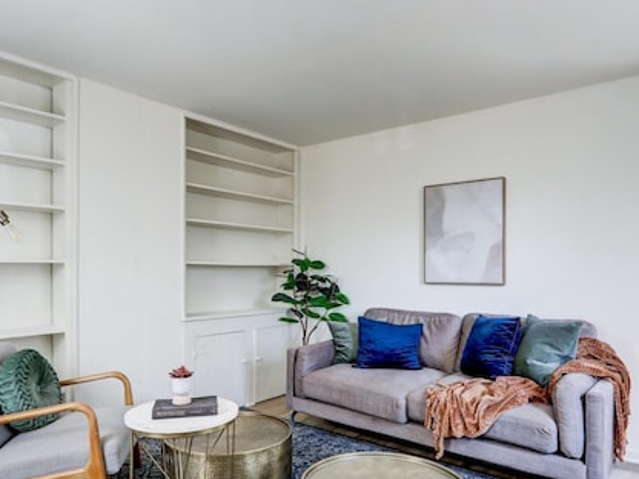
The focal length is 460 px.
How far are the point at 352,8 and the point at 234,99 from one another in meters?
1.44

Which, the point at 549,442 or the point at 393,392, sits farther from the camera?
the point at 393,392

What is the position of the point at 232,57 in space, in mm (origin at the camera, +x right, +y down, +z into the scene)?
(-522, -1080, 2824)

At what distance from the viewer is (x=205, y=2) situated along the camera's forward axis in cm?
226

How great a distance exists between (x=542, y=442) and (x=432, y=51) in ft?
7.32

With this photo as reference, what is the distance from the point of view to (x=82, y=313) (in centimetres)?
299

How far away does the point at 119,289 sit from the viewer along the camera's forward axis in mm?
3197

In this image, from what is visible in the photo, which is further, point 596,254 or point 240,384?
point 240,384

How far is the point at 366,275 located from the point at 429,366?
3.80 feet

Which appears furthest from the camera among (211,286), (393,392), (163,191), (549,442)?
(211,286)

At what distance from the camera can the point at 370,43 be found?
265cm

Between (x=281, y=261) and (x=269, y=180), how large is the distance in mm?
862

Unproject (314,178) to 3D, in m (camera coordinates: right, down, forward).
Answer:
(-0.06, -0.60, 4.71)

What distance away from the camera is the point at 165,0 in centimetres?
225

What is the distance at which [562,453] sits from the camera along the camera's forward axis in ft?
7.41

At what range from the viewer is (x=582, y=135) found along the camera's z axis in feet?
10.6

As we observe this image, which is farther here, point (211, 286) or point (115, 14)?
point (211, 286)

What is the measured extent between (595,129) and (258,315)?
299 centimetres

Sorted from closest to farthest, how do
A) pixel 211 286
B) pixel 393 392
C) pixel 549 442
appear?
pixel 549 442 < pixel 393 392 < pixel 211 286

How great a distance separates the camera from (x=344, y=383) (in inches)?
120

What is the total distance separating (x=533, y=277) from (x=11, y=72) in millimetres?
3784

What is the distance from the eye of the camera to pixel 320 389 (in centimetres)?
316

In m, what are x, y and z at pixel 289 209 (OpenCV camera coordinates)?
(-0.31, -0.30, 4.78)
